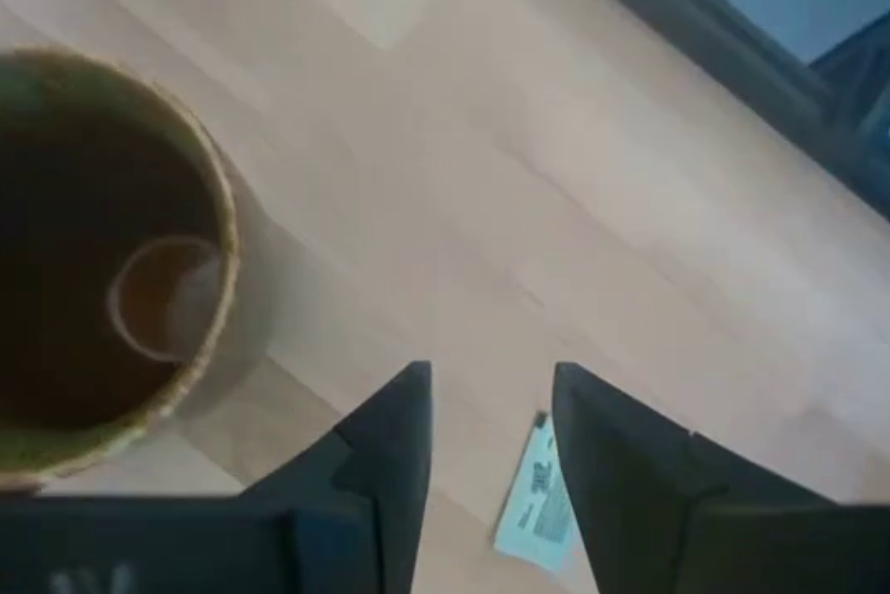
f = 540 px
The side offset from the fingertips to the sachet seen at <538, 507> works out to 3.5 centimeters right.
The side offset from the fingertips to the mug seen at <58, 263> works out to 14.3 centimeters left.
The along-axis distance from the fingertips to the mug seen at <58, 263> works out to 8.1 centimeters.
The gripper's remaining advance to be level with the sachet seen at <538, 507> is 9.2 centimeters.
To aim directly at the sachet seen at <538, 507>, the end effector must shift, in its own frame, down.
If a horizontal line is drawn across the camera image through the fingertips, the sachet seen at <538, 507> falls below it.
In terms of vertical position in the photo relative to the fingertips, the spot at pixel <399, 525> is further down.
